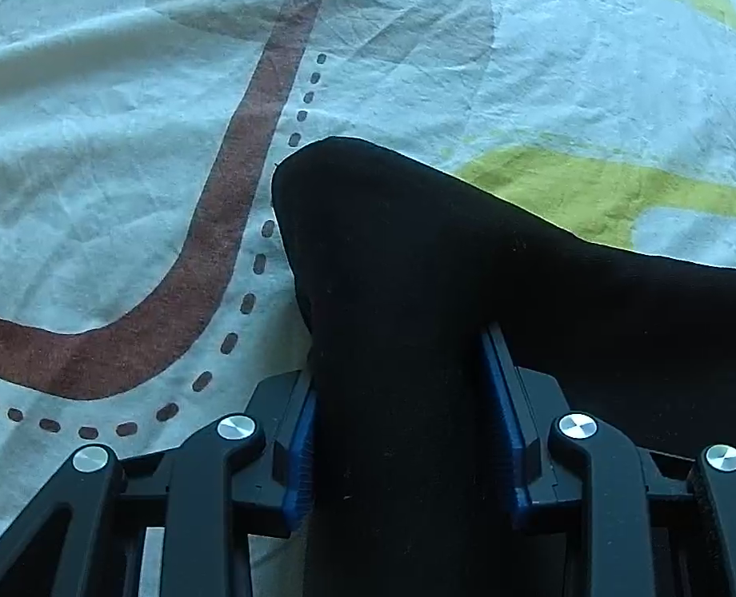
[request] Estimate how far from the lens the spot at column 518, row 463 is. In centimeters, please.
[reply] 7.5 centimeters
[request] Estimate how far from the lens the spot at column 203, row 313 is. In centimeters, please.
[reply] 13.4 centimeters
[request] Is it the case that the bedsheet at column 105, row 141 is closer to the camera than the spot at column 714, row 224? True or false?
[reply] true
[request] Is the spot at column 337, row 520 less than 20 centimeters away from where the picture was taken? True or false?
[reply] true
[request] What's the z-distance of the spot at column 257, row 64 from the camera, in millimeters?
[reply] 171 millimeters
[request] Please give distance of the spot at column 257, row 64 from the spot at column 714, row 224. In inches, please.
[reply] 8.7 inches
